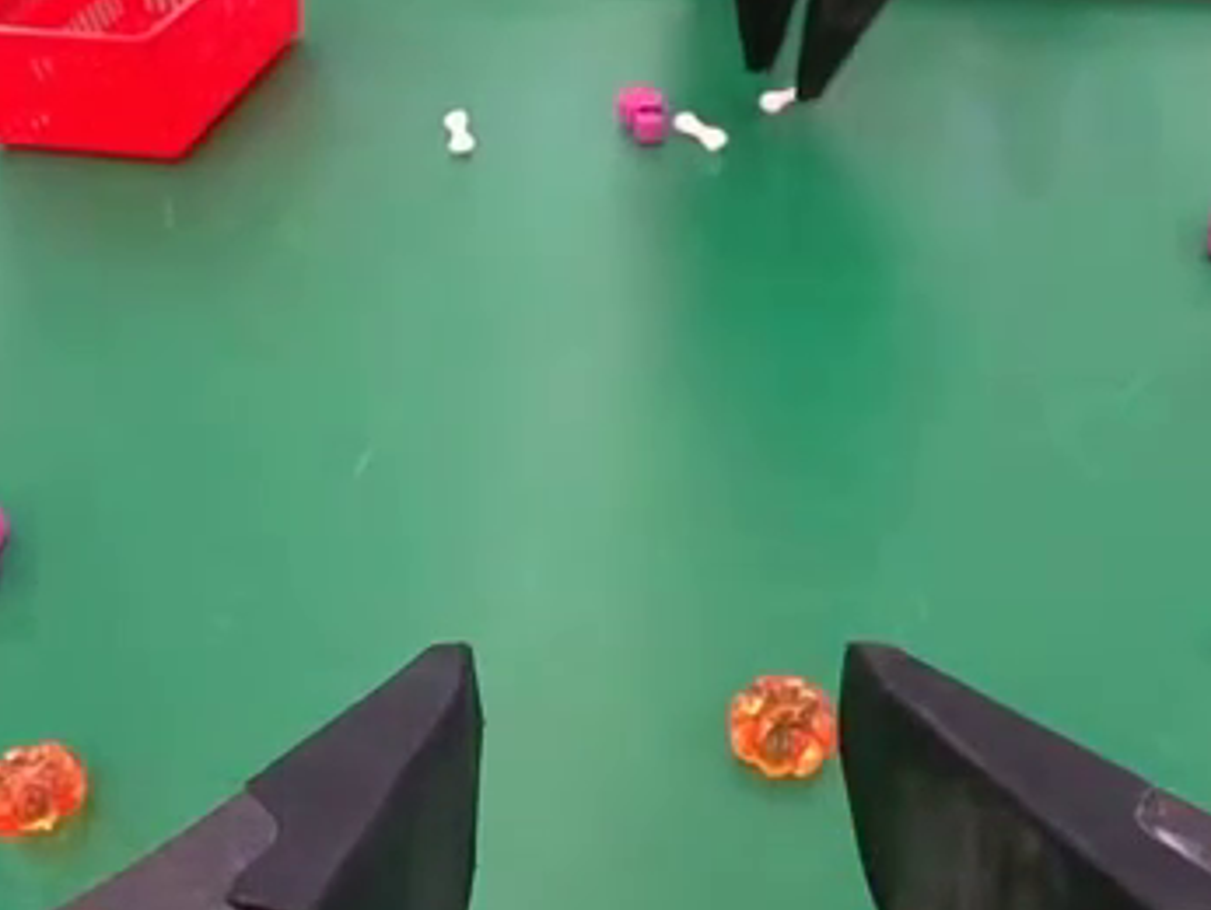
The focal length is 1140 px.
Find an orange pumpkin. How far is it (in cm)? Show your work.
Position in the image: (778, 726)
Edge pixels: (782, 677), (782, 778)
Size in the image = 778 − 677 = 101 px
Physical size ≈ 2.3 cm
Distance from the camera = focal length × physical size / size in the image = 1140 × 2.3 / 101 = 26.0 cm
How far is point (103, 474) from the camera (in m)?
0.32
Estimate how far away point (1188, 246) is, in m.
0.39
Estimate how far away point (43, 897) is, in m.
0.23
